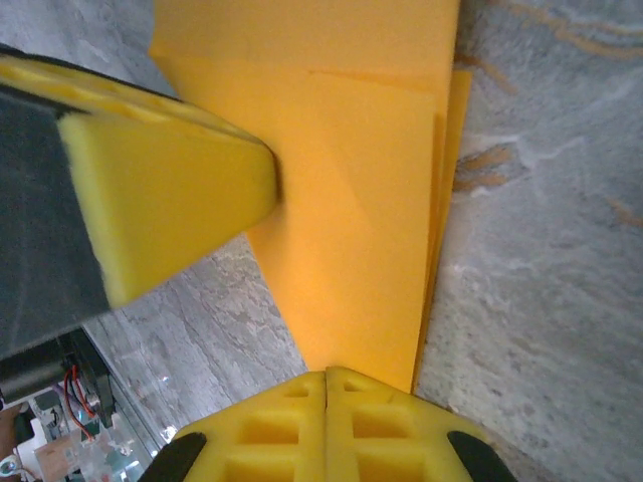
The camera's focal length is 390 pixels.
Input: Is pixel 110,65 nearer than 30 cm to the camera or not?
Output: yes
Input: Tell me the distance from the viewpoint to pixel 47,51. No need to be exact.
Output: 21 cm
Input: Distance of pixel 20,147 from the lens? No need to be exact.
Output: 6 cm
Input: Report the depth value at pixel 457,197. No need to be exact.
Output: 6 cm
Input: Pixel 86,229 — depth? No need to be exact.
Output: 7 cm
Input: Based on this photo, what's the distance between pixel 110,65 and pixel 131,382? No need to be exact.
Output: 21 cm
